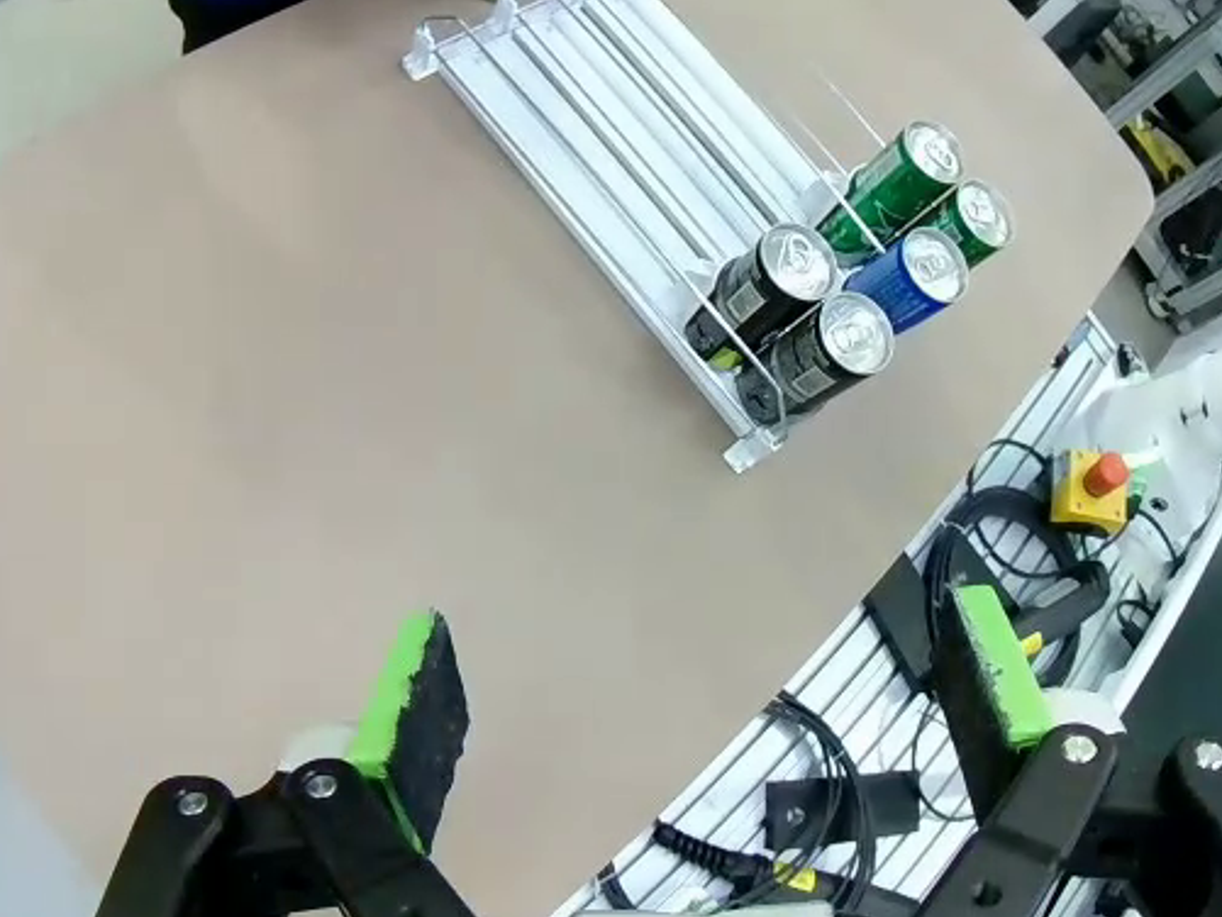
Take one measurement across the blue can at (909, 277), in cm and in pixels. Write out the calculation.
Real span ≈ 4.8 cm
Opposite edges: (889, 250), (936, 312)
Span in pixels = √((936 - 889)² + (312 - 250)²) = 78 px
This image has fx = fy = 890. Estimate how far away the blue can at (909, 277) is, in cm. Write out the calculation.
Depth = focal length × real span / span in pixels = 890 × 4.8 / 78 = 54.8 cm
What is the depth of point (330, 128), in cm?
56.7
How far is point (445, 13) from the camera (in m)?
0.629
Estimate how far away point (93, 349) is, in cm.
46.6
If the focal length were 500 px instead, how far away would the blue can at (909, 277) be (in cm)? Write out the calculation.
Depth = focal length × real span / span in pixels = 500 × 4.8 / 78 = 30.8 cm
